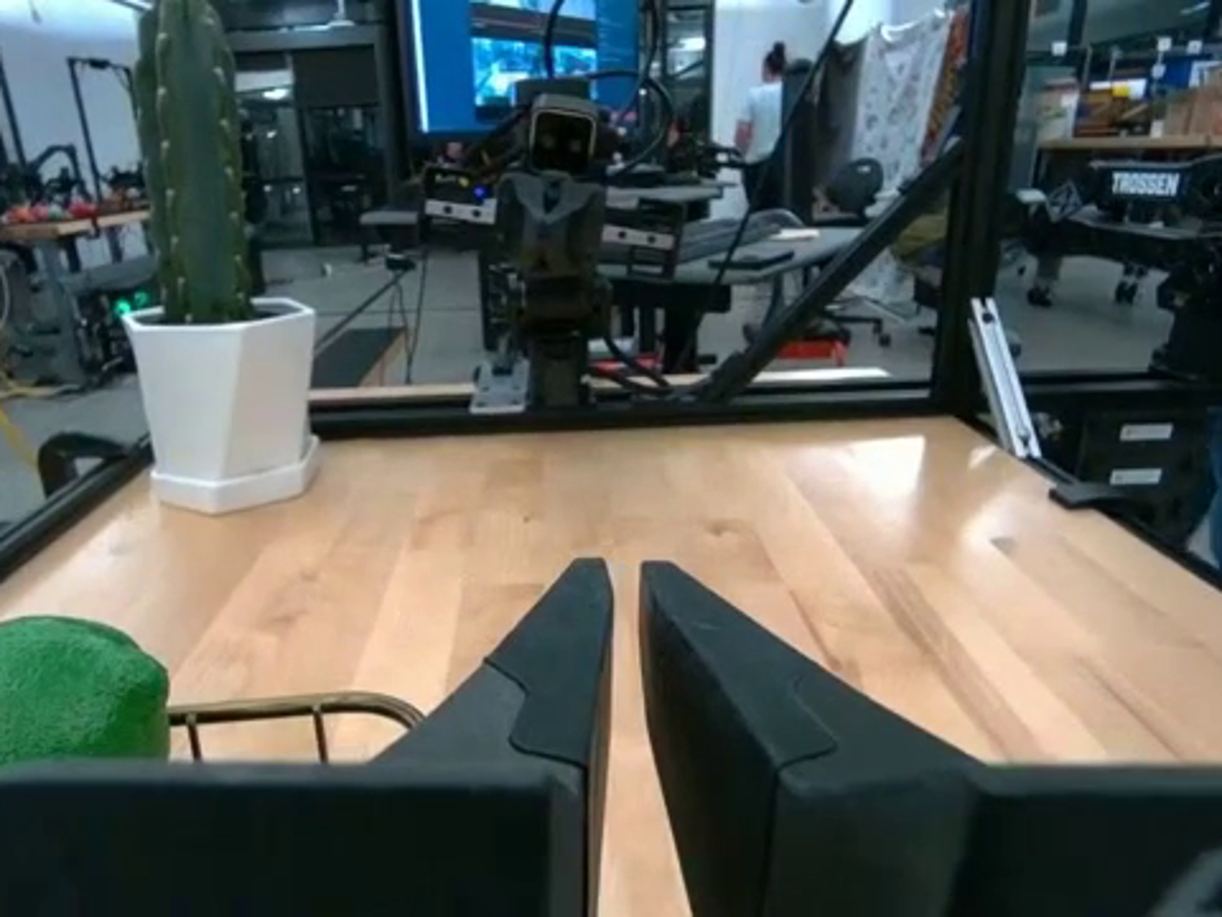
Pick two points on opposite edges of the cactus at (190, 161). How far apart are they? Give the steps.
Real size ≈ 6.1 cm
Edge pixels: (146, 165), (240, 158)
Apparent size = √((240 − 146)² + (165 − 158)²) = 94 px
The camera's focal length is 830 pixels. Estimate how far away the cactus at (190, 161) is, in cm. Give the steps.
Distance from the camera = focal length × real size ÷ apparent size = 830 × 6.1 ÷ 94 = 53.9 cm
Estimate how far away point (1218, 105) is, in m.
3.836
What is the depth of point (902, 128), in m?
5.288
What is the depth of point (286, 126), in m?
5.478
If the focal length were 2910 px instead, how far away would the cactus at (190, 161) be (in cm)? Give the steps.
Distance from the camera = focal length × real size ÷ apparent size = 2910 × 6.1 ÷ 94 = 188.8 cm
